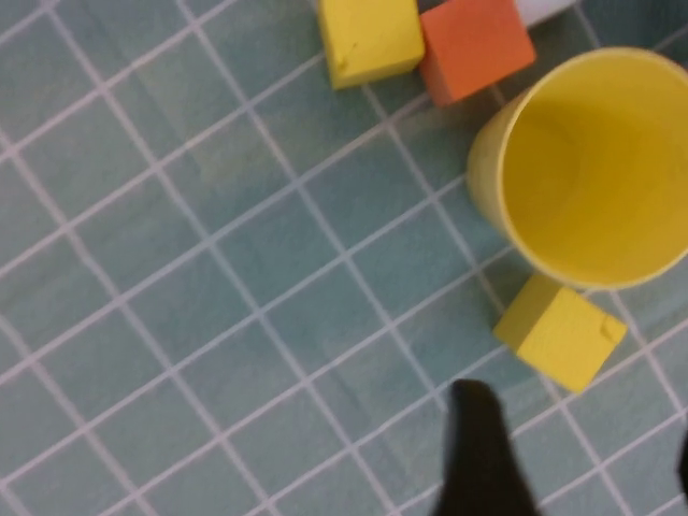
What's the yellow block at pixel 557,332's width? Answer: 0.049 m.
